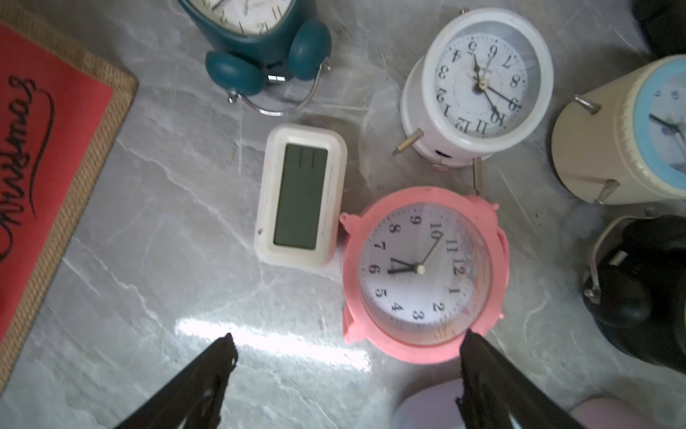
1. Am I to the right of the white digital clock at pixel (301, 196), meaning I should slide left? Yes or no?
yes
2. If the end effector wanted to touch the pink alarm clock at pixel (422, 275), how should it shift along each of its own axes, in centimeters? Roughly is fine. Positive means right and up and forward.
[+5, -2, +7]
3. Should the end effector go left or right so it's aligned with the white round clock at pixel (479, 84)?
right
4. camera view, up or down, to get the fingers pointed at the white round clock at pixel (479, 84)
up
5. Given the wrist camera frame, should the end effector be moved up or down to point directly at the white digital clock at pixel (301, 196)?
up
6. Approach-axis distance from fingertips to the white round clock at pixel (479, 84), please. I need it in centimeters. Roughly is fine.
11
